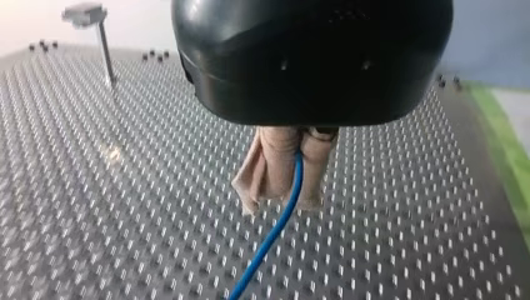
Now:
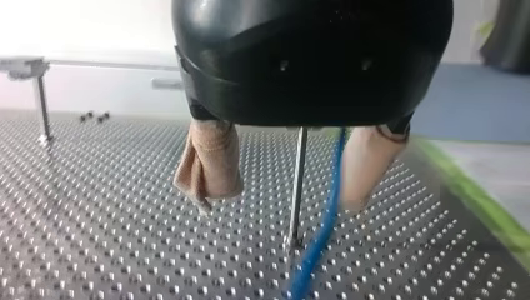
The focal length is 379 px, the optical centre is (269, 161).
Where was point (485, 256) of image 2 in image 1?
[492, 235]
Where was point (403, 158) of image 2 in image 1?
[448, 113]
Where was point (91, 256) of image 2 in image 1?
[128, 199]
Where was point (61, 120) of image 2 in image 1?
[124, 59]
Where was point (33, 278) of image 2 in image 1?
[82, 214]
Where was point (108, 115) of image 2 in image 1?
[167, 54]
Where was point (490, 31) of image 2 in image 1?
out of view
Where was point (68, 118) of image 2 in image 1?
[130, 56]
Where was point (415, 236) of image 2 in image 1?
[425, 206]
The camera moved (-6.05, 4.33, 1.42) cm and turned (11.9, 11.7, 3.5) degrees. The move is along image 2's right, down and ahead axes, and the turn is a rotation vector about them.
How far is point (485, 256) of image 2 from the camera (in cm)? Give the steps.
Same point in image 1: (492, 235)
Lens distortion: small
With the camera's turn undone = (492, 235) rotated by (-11.9, -11.7, -3.5) degrees = (413, 299)
Shift in x = 413 - 485 = -72 px
Pixels from centre = 413 - 269 = 144 px
Depth = (focal length * move right - pixels from centre * move ahead) / shift = (379 * (-6.05) - 144 * 1.42) / (-72) = (-2292.95 - 204.48) / (-72) = -2497.43 / (-72) = 34.7 cm
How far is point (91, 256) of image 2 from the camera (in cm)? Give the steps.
Same point in image 1: (128, 199)
Lens distortion: small
With the camera's turn undone = (128, 199) rotated by (-11.9, -11.7, -3.5) degrees = (27, 303)
Shift in x = 27 - 91 = -64 px
Pixels from centre = 27 - 269 = -242 px
Depth = (focal length * move right - pixels from centre * move ahead) / shift = (379 * (-6.05) - (-242) * 1.42) / (-64) = (-2292.95 - (-343.64)) / (-64) = -1949.31 / (-64) = 30.5 cm
